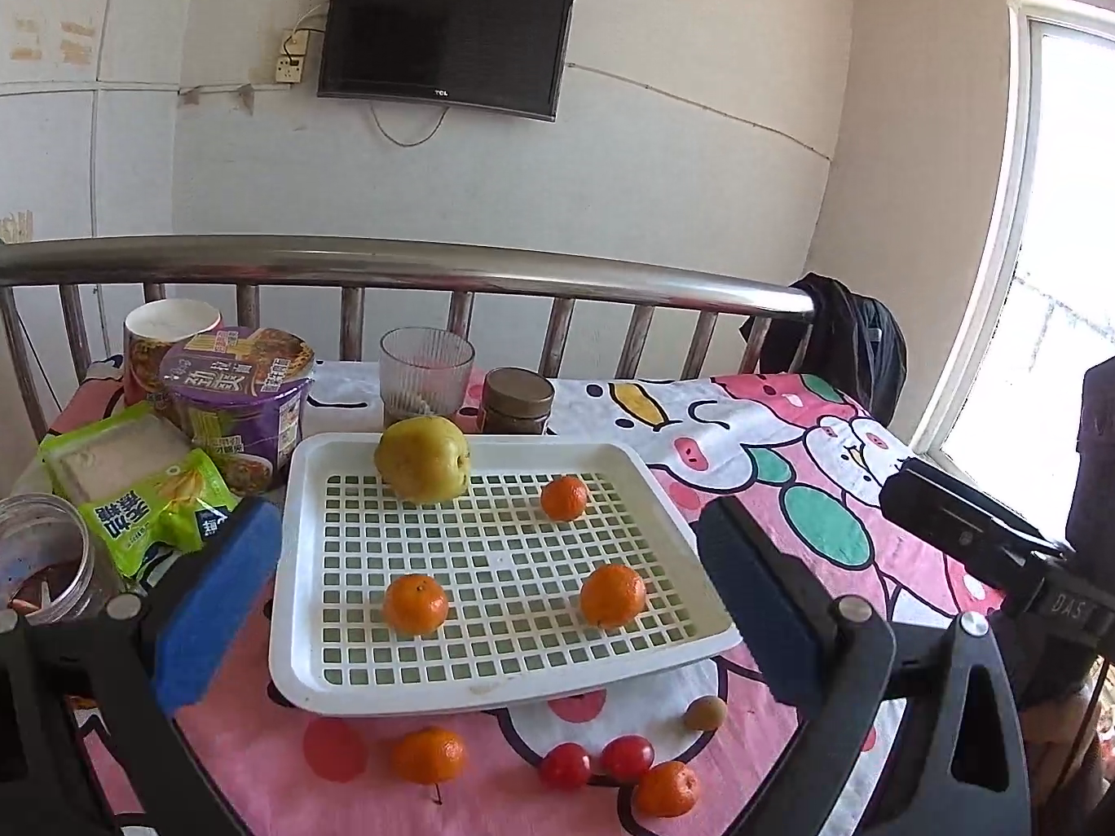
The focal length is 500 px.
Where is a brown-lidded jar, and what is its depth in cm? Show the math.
Location: (516, 395)
Opposite edges: (481, 398), (550, 407)
Apparent size = √((550 - 481)² + (407 - 398)²) = 70 px
True size ≈ 6.6 cm
Distance = focal length × true size / apparent size = 500 × 6.6 / 70 = 47.1 cm
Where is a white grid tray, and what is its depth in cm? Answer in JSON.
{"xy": [516, 637], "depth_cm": 29.3}
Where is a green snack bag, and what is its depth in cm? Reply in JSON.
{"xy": [176, 505], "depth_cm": 28.2}
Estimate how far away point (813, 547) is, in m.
0.409
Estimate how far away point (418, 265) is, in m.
0.603
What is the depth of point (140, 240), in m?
0.509
